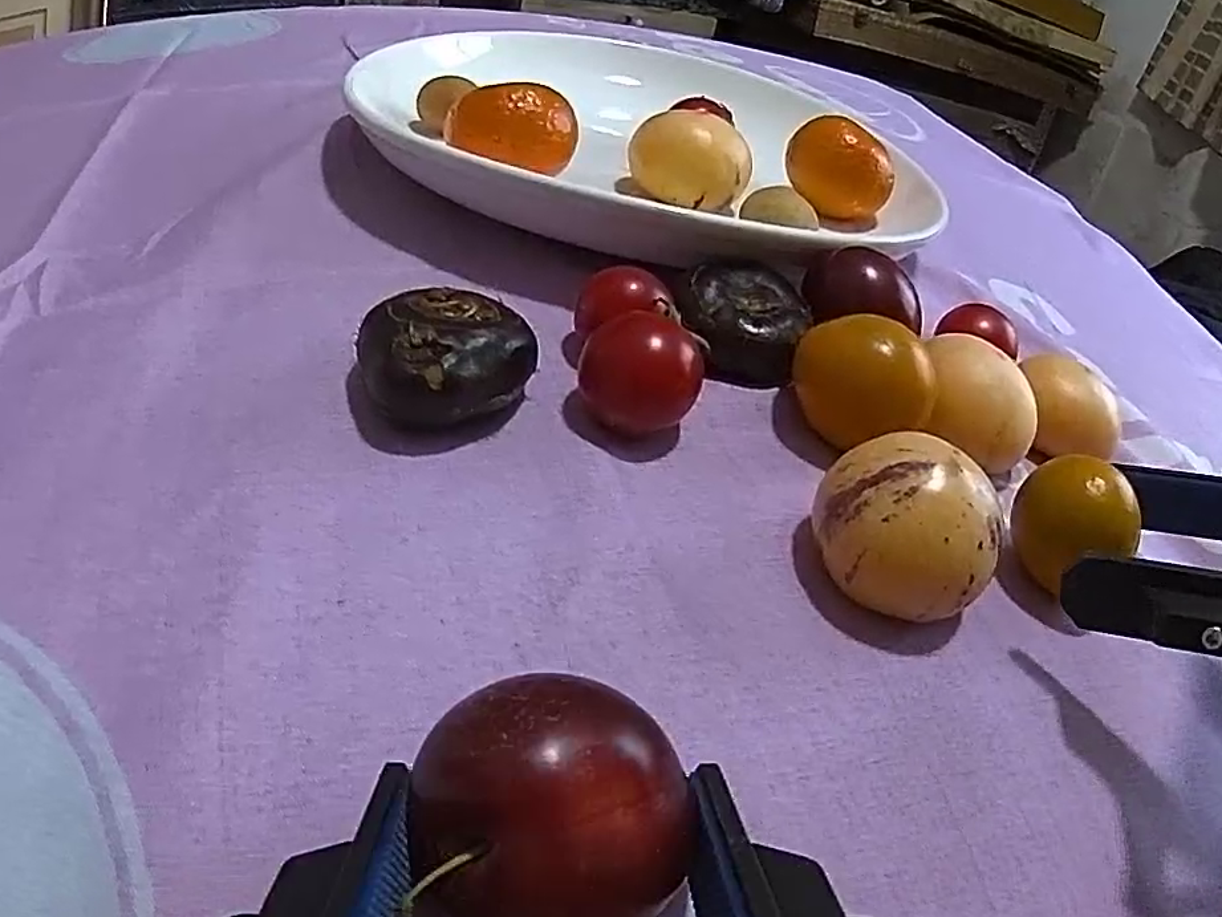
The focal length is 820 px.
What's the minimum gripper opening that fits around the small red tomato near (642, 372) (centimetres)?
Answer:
3.0cm
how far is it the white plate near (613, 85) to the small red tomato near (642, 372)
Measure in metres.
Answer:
0.285m
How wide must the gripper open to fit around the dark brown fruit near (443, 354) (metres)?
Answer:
0.043m
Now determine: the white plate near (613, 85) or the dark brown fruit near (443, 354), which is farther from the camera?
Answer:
the white plate
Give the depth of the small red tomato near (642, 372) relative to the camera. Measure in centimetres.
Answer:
18.7cm
